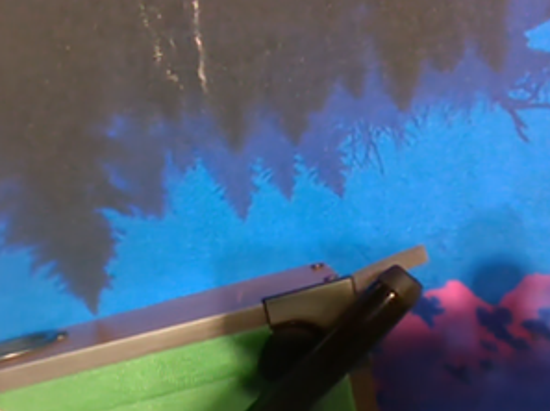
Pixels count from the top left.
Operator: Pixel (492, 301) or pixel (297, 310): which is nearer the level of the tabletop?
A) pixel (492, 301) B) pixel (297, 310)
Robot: A
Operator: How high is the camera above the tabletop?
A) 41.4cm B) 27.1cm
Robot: A
